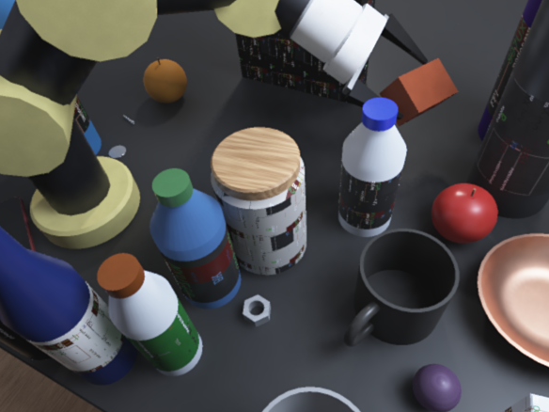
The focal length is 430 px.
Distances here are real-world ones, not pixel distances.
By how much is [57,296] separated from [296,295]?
9.21 inches

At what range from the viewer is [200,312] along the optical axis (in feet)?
1.467

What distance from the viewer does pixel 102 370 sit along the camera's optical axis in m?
0.382

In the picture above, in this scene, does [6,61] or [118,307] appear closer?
[118,307]

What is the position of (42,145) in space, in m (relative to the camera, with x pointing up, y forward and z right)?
(0.056, 0.396, -0.214)

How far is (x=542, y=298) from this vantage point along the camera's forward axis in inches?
16.71

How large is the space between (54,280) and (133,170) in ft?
0.993

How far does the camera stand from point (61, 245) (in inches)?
19.95

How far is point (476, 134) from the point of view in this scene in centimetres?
57.6

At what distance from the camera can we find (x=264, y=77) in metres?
0.673

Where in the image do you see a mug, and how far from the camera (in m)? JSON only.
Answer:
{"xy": [403, 283], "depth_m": 0.446}

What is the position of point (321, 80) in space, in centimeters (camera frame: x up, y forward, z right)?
(18.0, 62.7, 6.7)

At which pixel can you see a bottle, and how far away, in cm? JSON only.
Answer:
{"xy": [371, 170], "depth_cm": 40.5}

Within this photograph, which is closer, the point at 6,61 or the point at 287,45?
the point at 6,61

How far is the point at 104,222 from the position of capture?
1.613 ft

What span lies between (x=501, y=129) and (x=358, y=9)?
0.187 metres

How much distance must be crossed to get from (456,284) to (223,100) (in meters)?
0.443

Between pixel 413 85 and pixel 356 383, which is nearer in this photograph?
pixel 356 383

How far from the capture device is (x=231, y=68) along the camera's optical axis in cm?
71.3
